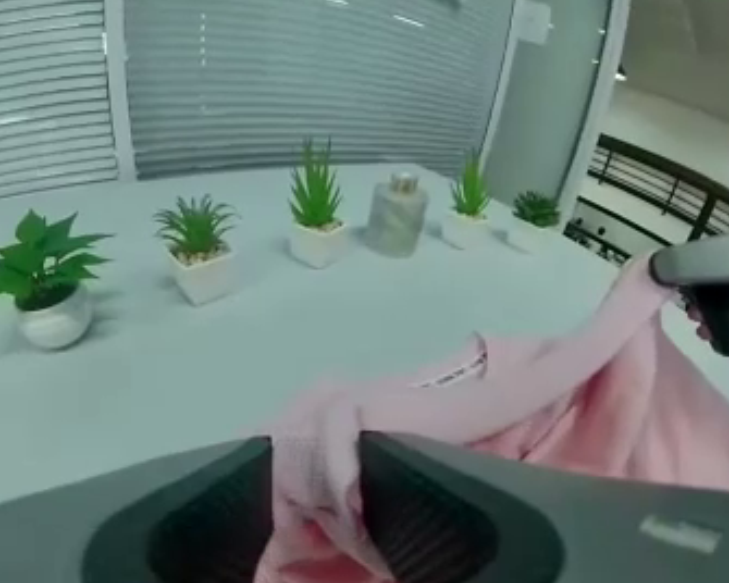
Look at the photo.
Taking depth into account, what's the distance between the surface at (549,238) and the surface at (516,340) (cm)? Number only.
35.6
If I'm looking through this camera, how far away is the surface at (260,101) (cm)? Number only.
61.4
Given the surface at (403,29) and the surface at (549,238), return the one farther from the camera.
surface at (403,29)
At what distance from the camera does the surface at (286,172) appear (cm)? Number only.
63.0
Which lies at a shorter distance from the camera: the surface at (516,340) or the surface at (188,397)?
surface at (188,397)
